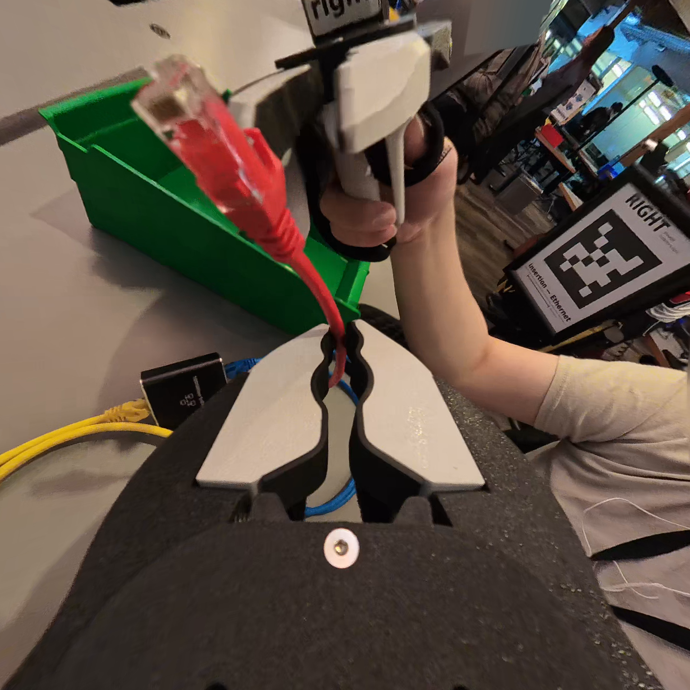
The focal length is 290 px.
Compute the depth of the green plastic bin at x=187, y=231 in camera coordinates.
A. 2081 millimeters B. 516 millimeters C. 1036 millimeters D. 257 millimeters

D.

Going by depth from the camera, is the small black box-shaped switch at x=183, y=388 the nearer one relative to the spot at pixel x=469, y=304?
A. No B. Yes

B.

How far back from the lens is the spot at pixel x=122, y=435?
A. 1067 millimeters B. 492 millimeters C. 2315 millimeters D. 227 millimeters

D.

What depth would a depth sensor at the camera report for the grey bench at x=74, y=298?
A. 155 millimeters B. 253 millimeters C. 95 millimeters D. 414 millimeters

B.

How far is the spot at pixel x=663, y=71 from where the picture was taken?
A. 7574 millimeters B. 4030 millimeters

B.

Report the depth value at the spot at pixel x=189, y=246.
A. 273 millimeters B. 423 millimeters C. 654 millimeters

A.

